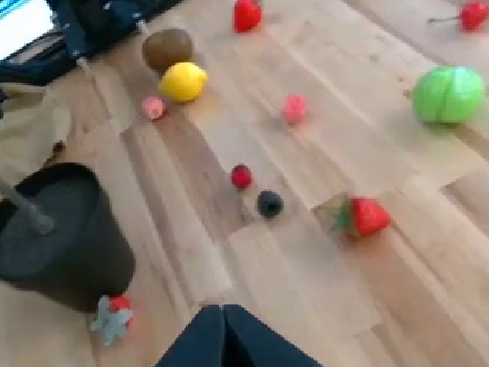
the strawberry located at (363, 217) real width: 3 cm
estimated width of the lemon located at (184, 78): 5 cm
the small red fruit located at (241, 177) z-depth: 44 cm
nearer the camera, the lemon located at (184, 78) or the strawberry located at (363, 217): the strawberry
